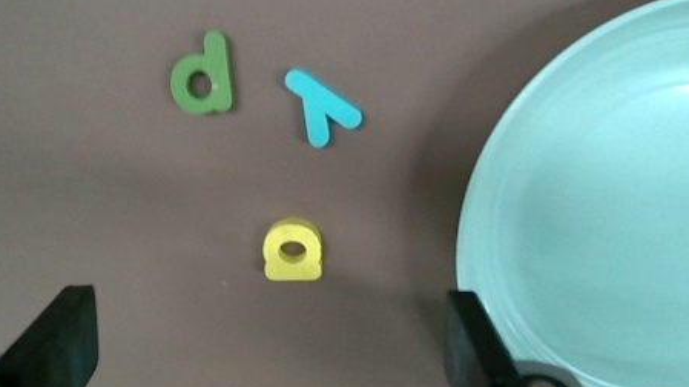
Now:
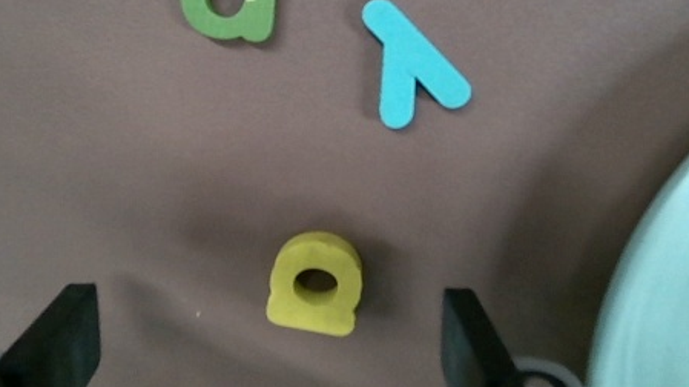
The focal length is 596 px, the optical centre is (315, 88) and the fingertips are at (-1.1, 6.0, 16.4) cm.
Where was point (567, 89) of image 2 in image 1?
[425, 100]
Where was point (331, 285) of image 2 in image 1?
[302, 250]
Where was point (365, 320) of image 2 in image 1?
[329, 266]
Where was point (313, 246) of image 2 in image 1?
[286, 227]
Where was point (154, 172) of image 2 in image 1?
[176, 199]
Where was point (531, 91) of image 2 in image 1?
[402, 106]
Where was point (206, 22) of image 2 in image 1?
[191, 105]
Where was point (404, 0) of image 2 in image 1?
[310, 67]
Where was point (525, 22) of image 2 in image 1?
[391, 64]
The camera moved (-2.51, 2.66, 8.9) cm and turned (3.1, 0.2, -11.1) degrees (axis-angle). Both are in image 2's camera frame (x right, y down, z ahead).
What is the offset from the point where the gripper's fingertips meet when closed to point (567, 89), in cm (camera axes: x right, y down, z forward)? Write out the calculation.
Match in image 1: (425, 100)
Lens distortion: small
Without the rotation = (425, 100) rotated by (-3.1, -0.2, 11.1) degrees = (416, 153)
Disparity in x = 416 − 567 = -151 px
Pixels from centre = 416 − 315 = 101 px
Depth = (focal length × move right − pixels from centre × move ahead) / disparity = (596 × (-2.51) − 101 × 8.9) / (-151) = (-1495.96 − 898.9) / (-151) = -2394.86 / (-151) = 15.9 cm
Right of the camera = (x − centre x) × depth / focal length = (567 − 315) × 15.9 / 596 = 6.7 cm
Down from the camera = (y − centre y) × depth / focal length = (89 − 88) × 15.9 / 596 = 0.0 cm
From the fingertips = (right, down, depth) − fingertips = (6.7, 0.0, 15.9) − (-1.1, 6.0, 16.4) = (7.8, -6.0, -0.5) cm
If I closed now, would that point be between the fingertips? no
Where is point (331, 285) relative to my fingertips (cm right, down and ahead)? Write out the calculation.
Match in image 1: (302, 250)
Lens distortion: small
Without the rotation = (302, 250) rotated by (-3.1, -0.2, 11.1) degrees = (265, 279)
Disparity in x = 265 − 331 = -66 px
Pixels from centre = 265 − 315 = -50 px
Depth = (focal length × move right − pixels from centre × move ahead) / disparity = (596 × (-2.51) − (-50) × 8.9) / (-66) = (-1495.96 − (-445)) / (-66) = -1050.96 / (-66) = 15.9 cm
Right of the camera = (x − centre x) × depth / focal length = (331 − 315) × 15.9 / 596 = 0.4 cm
Down from the camera = (y − centre y) × depth / focal length = (285 − 88) × 15.9 / 596 = 5.3 cm
From the fingertips = (right, down, depth) − fingertips = (0.4, 5.3, 15.9) − (-1.1, 6.0, 16.4) = (1.5, -0.7, -0.5) cm
If I closed now, would that point be between the fingertips? yes
